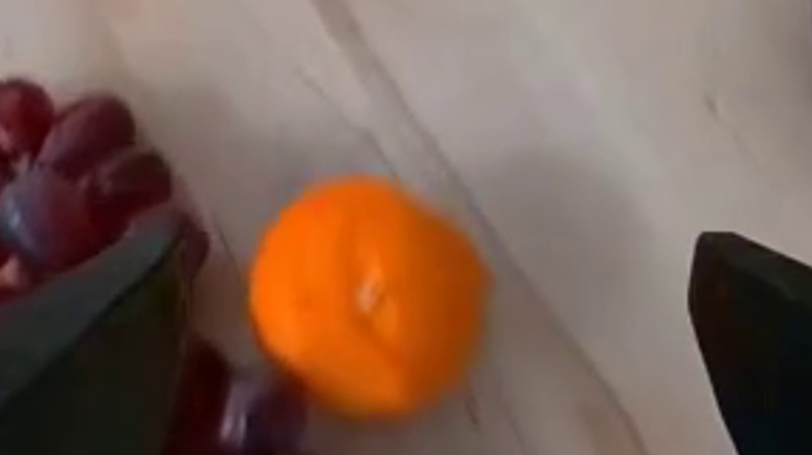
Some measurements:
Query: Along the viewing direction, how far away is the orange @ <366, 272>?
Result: 15.8 cm
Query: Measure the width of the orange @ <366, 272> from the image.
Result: 4.3 cm
